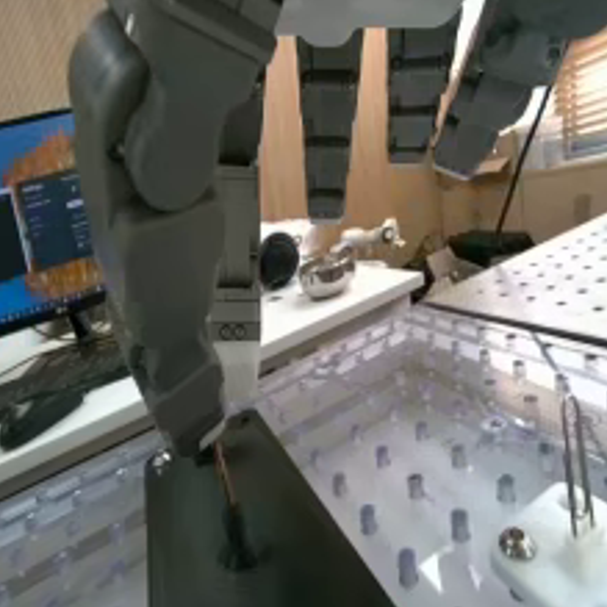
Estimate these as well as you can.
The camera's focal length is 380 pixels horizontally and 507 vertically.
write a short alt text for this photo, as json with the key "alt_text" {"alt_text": "a grey robot hand reaching down over a black plate on a clear studded surface, with a desk and monitor behind"}
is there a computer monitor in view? yes, part of one is showing on the left.
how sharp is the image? a bit soft and low-res
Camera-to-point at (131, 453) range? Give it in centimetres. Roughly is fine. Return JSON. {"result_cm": 26}
